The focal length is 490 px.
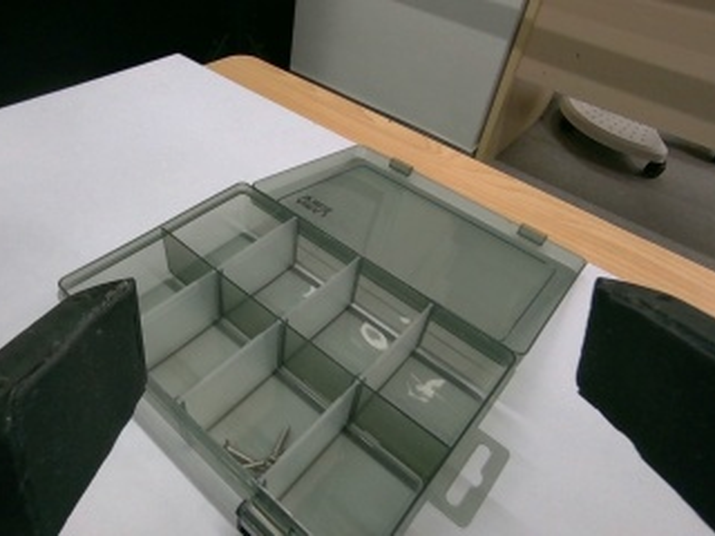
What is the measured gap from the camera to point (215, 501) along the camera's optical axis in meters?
0.210

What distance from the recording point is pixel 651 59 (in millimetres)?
1143

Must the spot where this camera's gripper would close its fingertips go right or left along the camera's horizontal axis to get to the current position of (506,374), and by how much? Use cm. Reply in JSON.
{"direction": "right", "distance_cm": 6.9}

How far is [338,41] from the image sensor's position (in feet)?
5.097

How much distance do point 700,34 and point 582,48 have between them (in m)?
0.228

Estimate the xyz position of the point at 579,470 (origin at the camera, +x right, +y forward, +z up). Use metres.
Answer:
(0.109, 0.248, -0.100)

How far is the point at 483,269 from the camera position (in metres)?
0.339

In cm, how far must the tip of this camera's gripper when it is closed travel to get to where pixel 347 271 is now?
15.3

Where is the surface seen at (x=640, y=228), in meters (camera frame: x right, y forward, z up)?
(0.807, 1.455, 0.112)

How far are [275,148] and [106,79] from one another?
20.4 centimetres

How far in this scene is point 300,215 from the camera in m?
0.323

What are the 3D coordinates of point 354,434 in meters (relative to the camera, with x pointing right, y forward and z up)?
(-0.002, 0.241, -0.082)

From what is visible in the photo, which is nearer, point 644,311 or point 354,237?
point 644,311

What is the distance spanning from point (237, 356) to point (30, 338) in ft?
0.534

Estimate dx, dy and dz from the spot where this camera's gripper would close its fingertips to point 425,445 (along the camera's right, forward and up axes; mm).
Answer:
(29, 98, -70)

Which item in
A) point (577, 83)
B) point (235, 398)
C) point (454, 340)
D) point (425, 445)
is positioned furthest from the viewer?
point (577, 83)

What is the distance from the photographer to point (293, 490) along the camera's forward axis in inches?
8.55

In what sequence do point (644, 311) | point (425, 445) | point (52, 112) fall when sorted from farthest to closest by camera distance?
point (52, 112) > point (425, 445) > point (644, 311)

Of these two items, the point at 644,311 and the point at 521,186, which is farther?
the point at 521,186

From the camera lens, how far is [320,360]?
23.0 cm

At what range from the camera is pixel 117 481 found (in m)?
0.208

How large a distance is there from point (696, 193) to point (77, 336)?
76.87 inches

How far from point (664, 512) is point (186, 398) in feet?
0.749

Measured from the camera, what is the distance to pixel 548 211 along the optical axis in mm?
435

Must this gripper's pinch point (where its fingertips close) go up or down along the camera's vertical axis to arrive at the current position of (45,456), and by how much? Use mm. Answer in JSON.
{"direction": "down", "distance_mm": 16}

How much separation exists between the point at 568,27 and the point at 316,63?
79.5cm

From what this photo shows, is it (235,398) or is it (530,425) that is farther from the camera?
(530,425)
